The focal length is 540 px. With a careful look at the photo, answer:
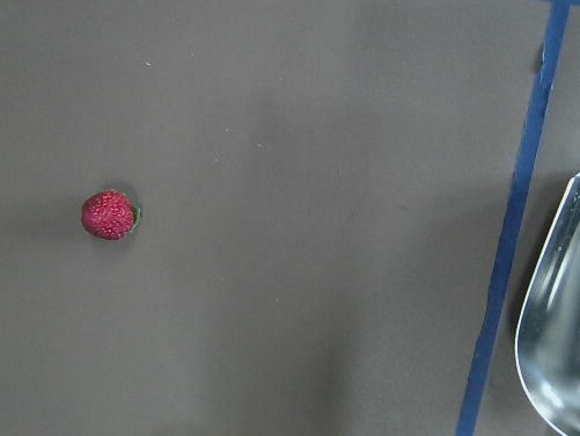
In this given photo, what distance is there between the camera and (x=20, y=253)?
1.194 ft

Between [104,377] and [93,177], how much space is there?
13.4 cm

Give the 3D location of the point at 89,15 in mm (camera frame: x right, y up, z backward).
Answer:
(-133, 134, -350)

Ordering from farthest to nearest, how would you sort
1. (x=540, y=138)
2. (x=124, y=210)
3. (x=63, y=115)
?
(x=63, y=115) > (x=124, y=210) > (x=540, y=138)

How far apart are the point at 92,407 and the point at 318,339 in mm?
162

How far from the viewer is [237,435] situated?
0.347 metres

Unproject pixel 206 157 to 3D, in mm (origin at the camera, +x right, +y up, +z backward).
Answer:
(-54, 39, -342)

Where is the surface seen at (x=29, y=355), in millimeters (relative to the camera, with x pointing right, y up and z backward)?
(-179, -94, -366)

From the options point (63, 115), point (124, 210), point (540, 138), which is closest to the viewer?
point (540, 138)

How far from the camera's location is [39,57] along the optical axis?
356mm

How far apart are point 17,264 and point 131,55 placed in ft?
0.534

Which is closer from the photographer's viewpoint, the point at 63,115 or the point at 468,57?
the point at 468,57

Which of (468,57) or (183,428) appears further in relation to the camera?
(183,428)

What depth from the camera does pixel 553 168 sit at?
313 millimetres

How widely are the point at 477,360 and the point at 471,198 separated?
96 millimetres

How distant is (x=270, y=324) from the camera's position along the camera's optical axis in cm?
34.1

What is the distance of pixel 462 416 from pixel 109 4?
34.3 cm

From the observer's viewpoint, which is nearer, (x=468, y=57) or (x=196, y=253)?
(x=468, y=57)

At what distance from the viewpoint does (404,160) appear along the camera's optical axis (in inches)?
12.77

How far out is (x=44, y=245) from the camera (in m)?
0.361

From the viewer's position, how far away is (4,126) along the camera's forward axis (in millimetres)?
362

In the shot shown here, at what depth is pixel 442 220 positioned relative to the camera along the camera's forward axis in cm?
32.3

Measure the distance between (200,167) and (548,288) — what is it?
8.56 inches
